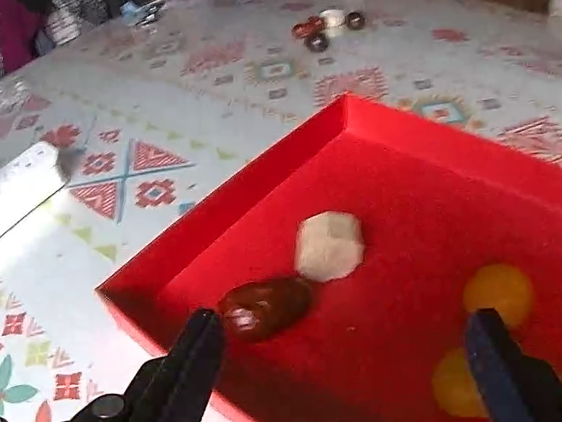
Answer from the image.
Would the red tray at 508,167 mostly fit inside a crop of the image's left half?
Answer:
No
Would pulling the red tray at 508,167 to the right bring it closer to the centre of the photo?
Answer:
No
